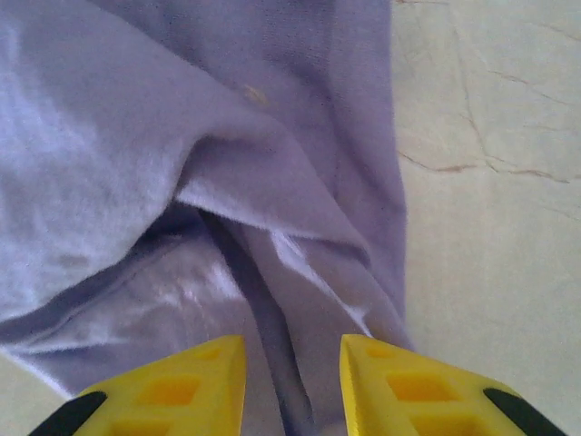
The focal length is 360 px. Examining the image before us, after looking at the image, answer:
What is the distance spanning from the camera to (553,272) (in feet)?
0.361

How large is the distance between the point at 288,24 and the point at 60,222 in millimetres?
85

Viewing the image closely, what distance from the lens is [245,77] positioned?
11.1cm

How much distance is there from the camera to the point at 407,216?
112 mm

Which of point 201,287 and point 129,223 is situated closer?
point 129,223

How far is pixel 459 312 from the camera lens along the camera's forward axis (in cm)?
11.3

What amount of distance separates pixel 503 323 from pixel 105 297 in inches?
4.83

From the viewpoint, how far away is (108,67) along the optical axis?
0.078m

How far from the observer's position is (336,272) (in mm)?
100

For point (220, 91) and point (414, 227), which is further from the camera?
point (414, 227)

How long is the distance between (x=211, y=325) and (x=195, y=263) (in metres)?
0.019

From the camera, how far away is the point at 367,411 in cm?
6.5

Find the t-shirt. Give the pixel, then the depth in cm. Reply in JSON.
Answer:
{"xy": [136, 136], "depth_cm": 7.3}

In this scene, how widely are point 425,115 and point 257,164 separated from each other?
5.7 centimetres

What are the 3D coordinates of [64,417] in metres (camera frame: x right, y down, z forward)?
(-0.036, 0.032, 0.057)

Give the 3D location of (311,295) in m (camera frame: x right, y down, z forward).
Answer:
(0.008, 0.023, 0.108)

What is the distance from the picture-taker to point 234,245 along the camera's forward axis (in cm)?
11.0
